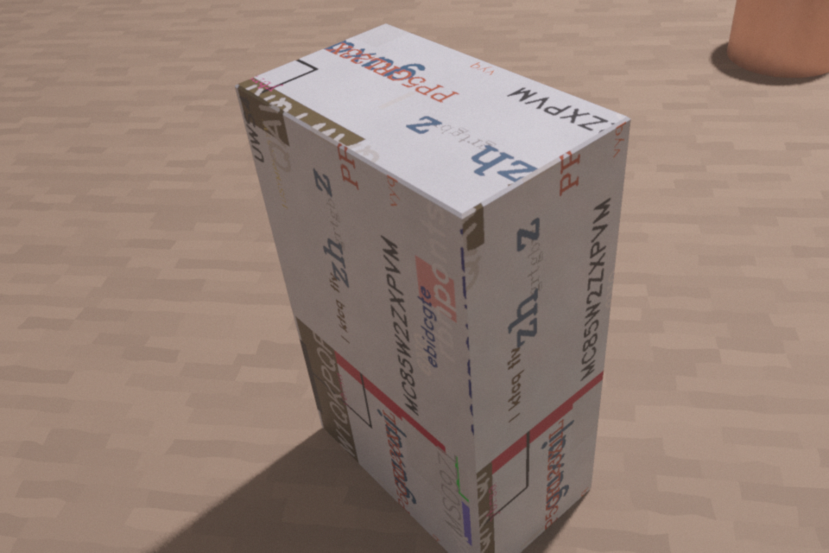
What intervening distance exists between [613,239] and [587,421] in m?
0.080

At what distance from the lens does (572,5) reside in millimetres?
701

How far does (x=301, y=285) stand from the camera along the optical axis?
27.7 cm

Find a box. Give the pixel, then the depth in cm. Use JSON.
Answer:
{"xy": [446, 272], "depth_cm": 19.1}

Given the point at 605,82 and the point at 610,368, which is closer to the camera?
the point at 610,368

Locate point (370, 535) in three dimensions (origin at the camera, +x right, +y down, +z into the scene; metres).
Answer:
(-0.017, 0.103, 0.302)

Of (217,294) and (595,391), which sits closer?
(595,391)

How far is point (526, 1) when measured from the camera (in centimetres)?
71.9

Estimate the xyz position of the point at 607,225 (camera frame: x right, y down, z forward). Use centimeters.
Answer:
(5.6, -1.5, 21.9)

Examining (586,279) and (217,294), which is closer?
(586,279)

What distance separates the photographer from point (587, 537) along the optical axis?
0.960ft

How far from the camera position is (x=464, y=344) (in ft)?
0.662

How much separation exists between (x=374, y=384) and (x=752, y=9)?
17.64 inches

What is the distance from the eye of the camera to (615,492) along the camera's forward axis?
1.007 feet

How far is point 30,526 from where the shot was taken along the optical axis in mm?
318

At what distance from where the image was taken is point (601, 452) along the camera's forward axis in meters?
0.322

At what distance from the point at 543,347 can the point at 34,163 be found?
470mm

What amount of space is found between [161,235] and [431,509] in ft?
0.902
